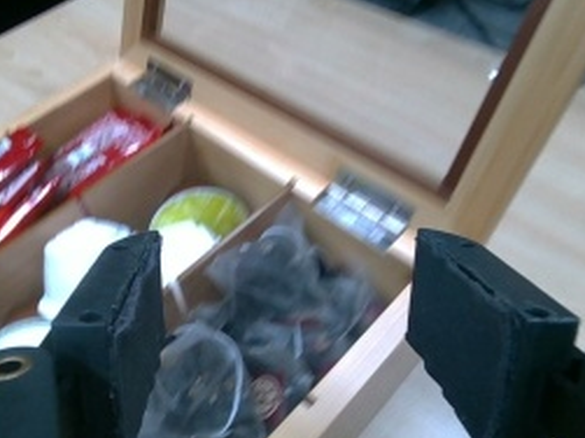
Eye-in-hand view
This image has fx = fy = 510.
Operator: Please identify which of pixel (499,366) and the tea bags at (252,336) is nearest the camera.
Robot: The closer one is pixel (499,366).
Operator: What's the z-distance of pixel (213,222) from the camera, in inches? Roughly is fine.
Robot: That's 9 in.
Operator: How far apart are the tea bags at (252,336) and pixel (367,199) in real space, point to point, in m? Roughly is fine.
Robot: It comes to 0.07 m.
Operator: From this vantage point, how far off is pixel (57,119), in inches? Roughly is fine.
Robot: Its depth is about 11 in.
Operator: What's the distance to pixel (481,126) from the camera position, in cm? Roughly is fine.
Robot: Roughly 18 cm.
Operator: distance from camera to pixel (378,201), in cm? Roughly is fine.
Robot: It's about 22 cm away.
